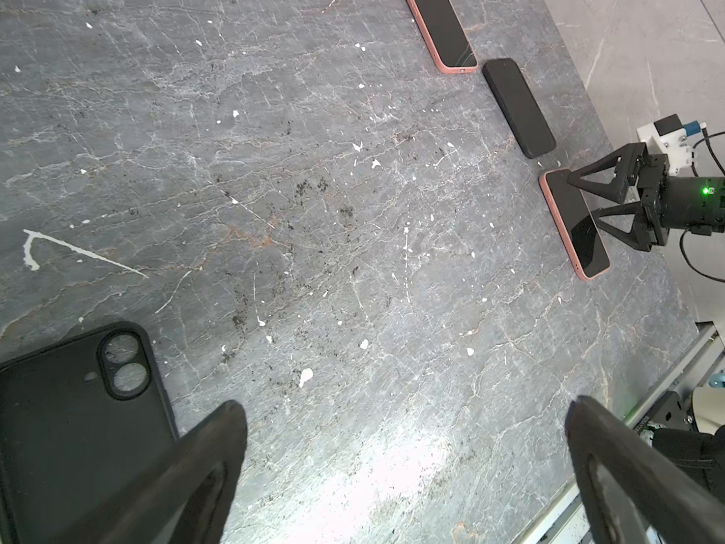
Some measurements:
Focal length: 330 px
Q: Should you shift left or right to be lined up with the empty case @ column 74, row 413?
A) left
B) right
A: A
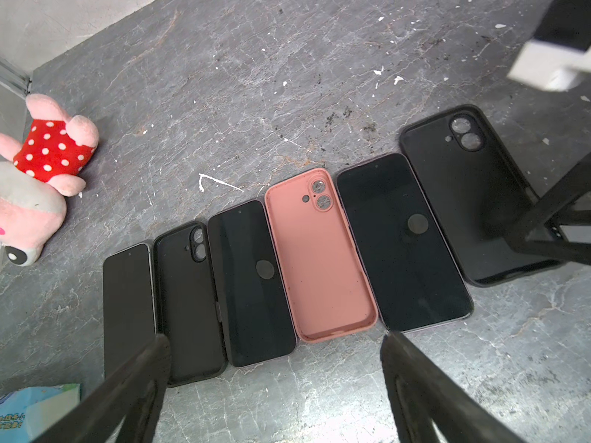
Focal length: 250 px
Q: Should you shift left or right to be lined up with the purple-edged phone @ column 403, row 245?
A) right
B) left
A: A
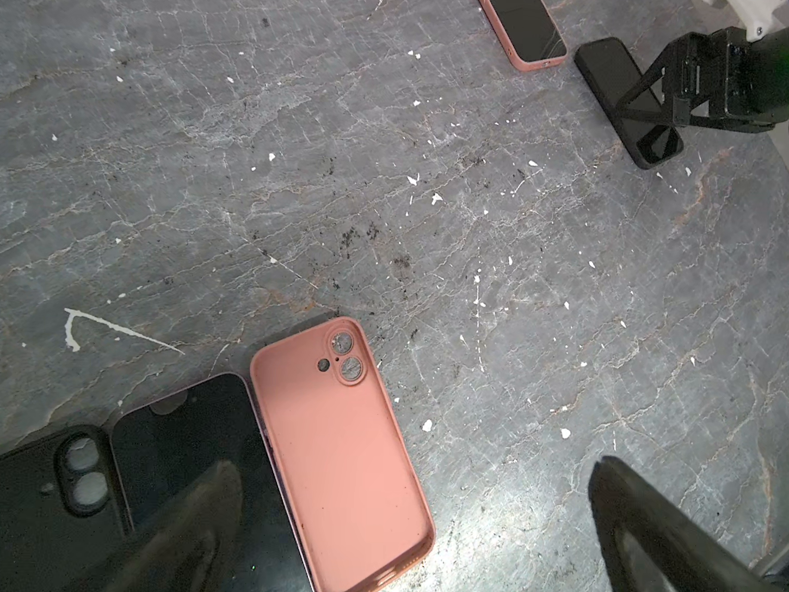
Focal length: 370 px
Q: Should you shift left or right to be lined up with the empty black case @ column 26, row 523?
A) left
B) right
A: A
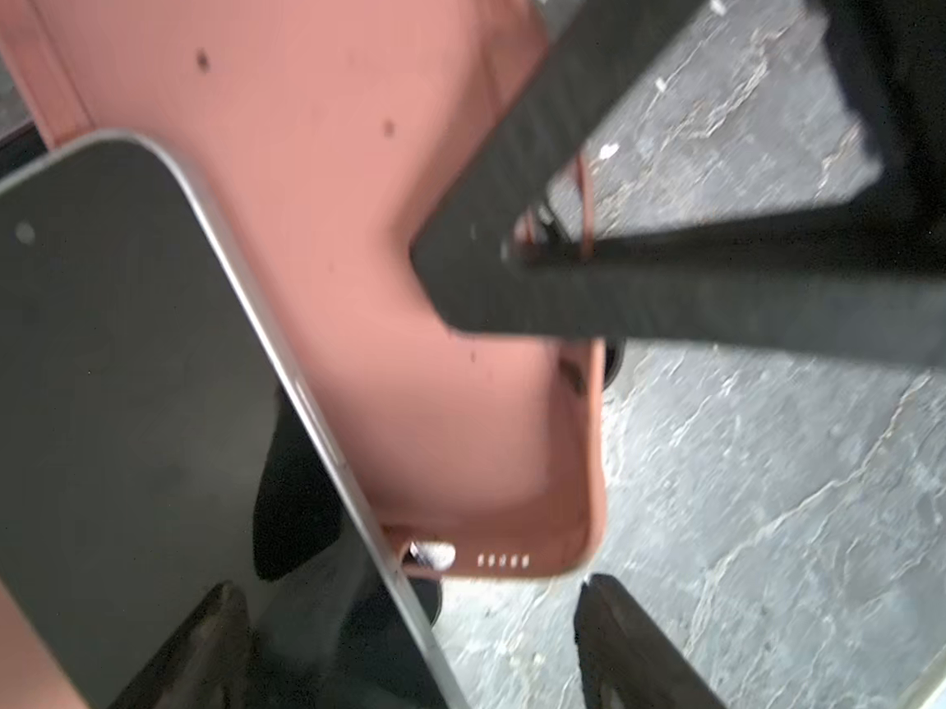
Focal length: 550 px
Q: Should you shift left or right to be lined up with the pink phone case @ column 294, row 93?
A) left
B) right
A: A
